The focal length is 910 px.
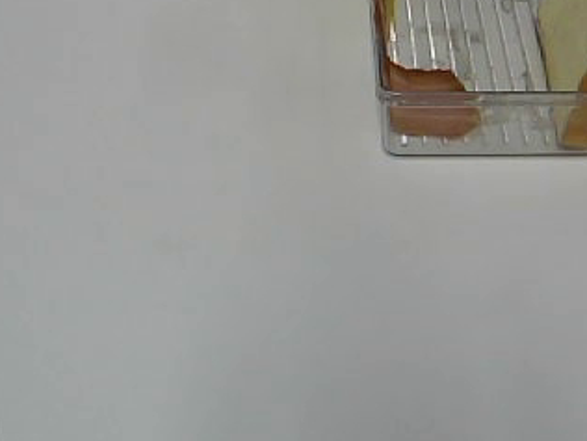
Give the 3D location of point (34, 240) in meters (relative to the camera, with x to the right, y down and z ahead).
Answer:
(-0.120, 0.009, 0.439)

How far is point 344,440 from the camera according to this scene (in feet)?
1.232

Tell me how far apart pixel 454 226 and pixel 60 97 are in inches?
8.68

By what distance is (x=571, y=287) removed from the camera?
0.423m

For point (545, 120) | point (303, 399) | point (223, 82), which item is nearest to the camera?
point (303, 399)

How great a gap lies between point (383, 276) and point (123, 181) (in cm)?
13.9

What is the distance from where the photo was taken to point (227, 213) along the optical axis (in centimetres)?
45.0

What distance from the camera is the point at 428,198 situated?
0.456 m

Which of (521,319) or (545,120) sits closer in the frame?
(521,319)

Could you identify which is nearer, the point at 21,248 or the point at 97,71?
the point at 21,248

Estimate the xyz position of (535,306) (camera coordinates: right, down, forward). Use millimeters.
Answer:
(111, 39, 416)

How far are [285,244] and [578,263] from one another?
0.461ft

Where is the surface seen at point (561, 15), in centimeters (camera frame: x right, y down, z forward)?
(14.8, -11.3, 49.4)

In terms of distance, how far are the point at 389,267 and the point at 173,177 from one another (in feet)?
0.390

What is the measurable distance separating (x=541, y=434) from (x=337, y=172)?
16.5 cm

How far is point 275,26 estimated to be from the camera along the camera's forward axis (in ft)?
1.762

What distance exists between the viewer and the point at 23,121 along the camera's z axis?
0.487 meters

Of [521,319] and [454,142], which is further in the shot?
[454,142]

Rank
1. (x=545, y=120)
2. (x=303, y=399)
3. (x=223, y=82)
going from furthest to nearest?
(x=223, y=82) > (x=545, y=120) > (x=303, y=399)

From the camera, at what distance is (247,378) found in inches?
15.47

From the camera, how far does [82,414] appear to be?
0.384m

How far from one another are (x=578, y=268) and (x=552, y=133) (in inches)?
2.98

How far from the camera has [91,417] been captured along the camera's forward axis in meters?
0.383
